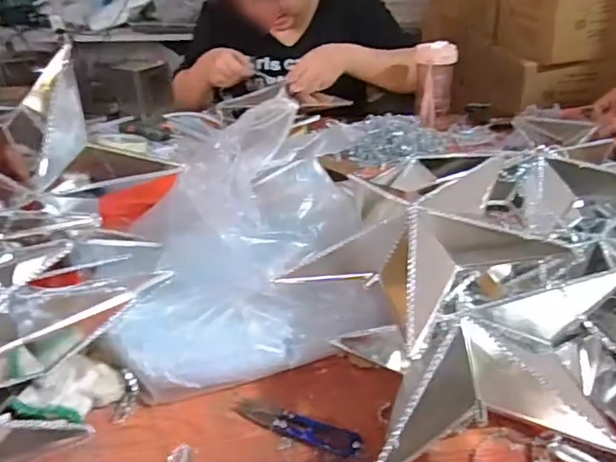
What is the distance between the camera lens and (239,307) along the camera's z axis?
0.55 m

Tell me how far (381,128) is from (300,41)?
49.9 centimetres

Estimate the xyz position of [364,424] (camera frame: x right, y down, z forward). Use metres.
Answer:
(0.048, 0.166, 0.492)

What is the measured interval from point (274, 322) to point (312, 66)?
2.547ft

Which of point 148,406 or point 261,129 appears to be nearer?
point 148,406

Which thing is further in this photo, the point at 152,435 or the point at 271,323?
the point at 271,323

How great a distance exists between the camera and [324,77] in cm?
119.6

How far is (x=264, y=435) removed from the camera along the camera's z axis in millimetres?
481

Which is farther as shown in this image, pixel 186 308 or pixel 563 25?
pixel 563 25

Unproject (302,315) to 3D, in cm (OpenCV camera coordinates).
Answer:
(-0.6, 8.1, 54.9)

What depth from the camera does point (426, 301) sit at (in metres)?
0.45

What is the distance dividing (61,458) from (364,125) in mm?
839

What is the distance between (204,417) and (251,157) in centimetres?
28.1

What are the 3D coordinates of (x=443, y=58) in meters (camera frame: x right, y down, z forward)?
(0.279, -0.356, 1.170)

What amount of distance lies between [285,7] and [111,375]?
0.99 m

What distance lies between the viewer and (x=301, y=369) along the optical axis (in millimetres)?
566

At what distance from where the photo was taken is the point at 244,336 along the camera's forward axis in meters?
0.54

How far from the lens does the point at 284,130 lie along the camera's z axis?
63.8 cm

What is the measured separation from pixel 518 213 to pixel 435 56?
67.8cm

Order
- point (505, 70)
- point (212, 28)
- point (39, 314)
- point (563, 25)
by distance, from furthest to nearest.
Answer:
point (505, 70) → point (563, 25) → point (212, 28) → point (39, 314)

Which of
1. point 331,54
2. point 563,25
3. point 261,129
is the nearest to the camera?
point 261,129

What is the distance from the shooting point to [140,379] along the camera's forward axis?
525mm

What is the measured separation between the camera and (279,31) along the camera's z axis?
4.716 feet
